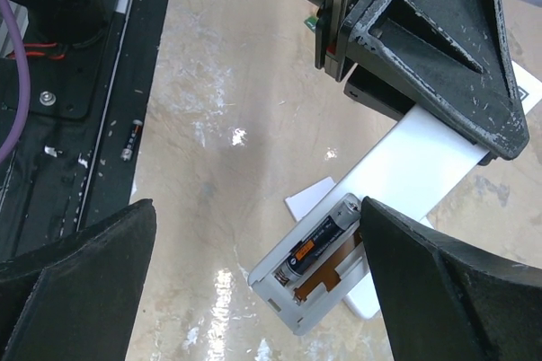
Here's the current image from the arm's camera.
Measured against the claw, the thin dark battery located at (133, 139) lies left.
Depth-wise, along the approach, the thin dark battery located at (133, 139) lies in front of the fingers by 161 millimetres.
